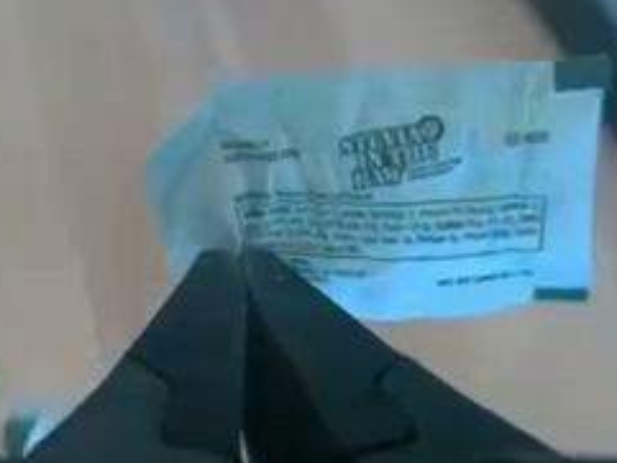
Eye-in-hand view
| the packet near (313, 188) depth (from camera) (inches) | 4.8 |
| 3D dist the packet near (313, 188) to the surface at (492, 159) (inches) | 1.0 |
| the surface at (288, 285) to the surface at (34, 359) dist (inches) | 8.8 |
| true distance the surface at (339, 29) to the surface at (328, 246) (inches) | 11.3 |
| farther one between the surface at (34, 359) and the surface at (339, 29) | surface at (339, 29) |
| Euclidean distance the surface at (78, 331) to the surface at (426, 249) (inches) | 8.1 |
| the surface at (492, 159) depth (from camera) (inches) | 5.0 |
